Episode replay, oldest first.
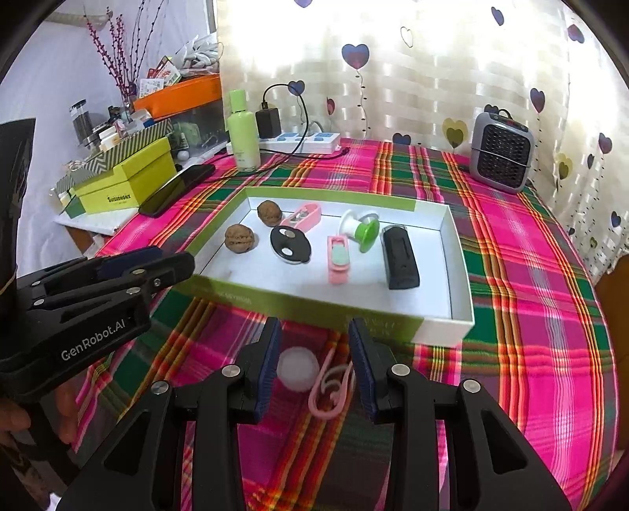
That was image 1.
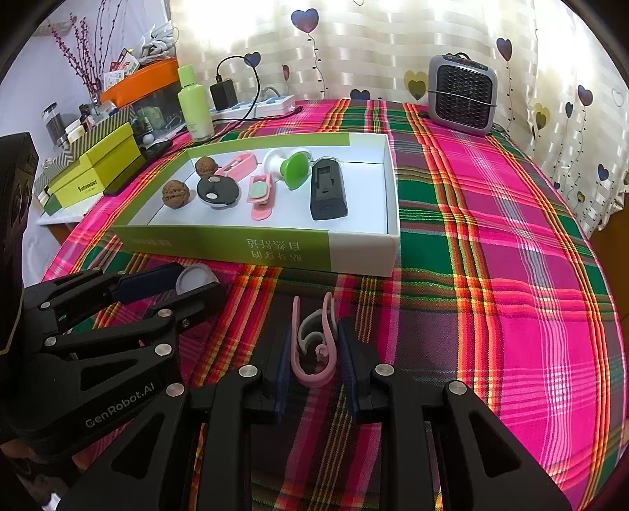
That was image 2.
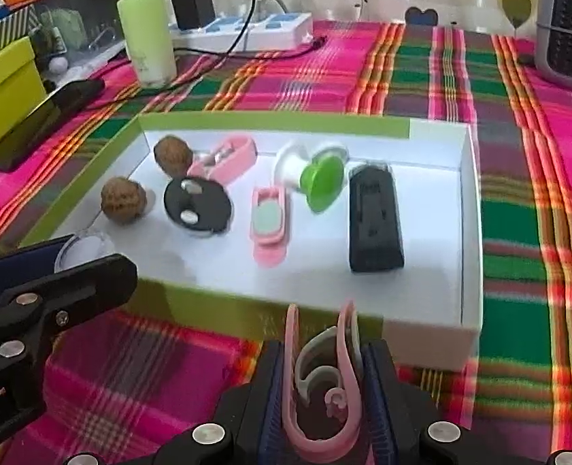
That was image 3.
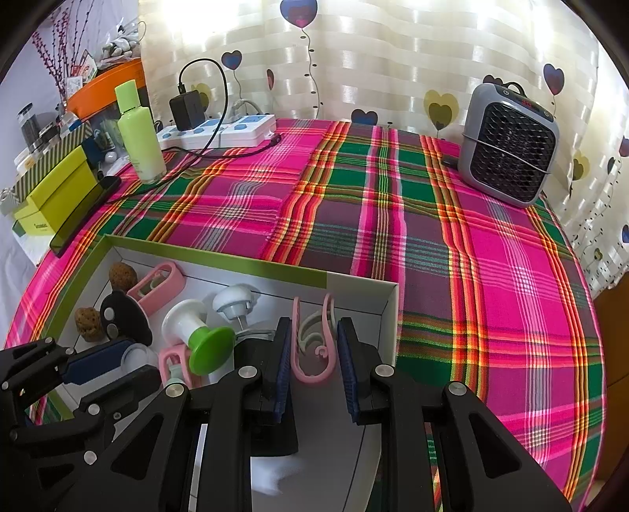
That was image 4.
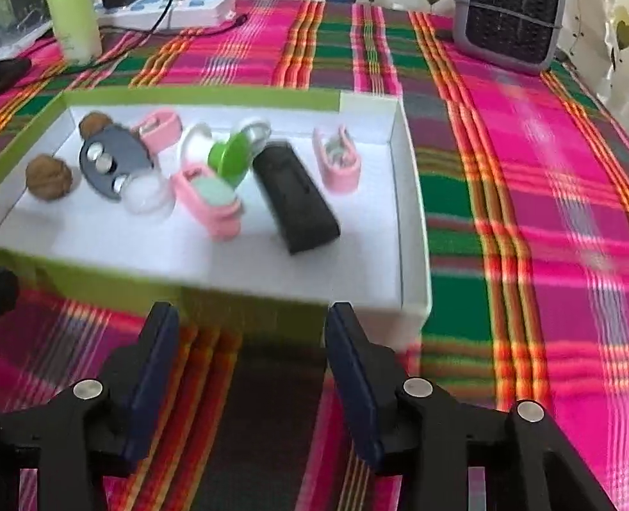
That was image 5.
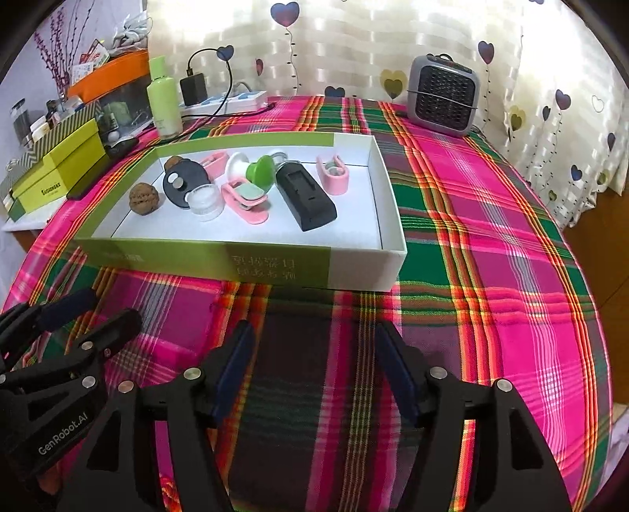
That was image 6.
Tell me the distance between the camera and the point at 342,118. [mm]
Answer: 327 millimeters
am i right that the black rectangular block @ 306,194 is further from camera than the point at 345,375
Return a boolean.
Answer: true
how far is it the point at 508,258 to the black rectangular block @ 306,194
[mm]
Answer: 173 millimeters
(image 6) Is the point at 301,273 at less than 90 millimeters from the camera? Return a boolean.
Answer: false
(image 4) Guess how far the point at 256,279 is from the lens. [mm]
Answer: 143 millimeters
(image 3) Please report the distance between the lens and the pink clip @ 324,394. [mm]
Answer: 119 millimeters
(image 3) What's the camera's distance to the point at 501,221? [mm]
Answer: 219 millimeters
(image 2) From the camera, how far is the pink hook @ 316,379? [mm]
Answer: 100 millimeters
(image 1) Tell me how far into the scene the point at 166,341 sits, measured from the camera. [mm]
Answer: 175 millimeters
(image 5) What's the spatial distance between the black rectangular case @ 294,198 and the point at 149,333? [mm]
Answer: 109 millimeters
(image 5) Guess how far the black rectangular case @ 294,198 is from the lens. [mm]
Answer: 188 millimeters
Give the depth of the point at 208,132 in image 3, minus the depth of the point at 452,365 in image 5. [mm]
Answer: 132 millimeters
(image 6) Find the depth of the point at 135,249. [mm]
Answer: 124 millimeters
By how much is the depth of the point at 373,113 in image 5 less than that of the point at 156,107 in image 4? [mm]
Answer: 141 millimeters
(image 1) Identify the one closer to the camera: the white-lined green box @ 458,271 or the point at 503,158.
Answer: the white-lined green box @ 458,271
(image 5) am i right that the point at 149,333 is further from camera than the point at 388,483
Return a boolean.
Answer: false
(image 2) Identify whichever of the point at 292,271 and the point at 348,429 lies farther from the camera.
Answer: the point at 292,271
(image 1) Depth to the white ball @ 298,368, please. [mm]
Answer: 140 millimeters
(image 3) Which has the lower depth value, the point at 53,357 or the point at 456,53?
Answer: the point at 53,357
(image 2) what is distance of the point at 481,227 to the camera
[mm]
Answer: 161 millimeters
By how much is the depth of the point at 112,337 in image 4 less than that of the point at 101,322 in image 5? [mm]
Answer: 49 millimeters
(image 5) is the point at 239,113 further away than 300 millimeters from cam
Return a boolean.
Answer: false
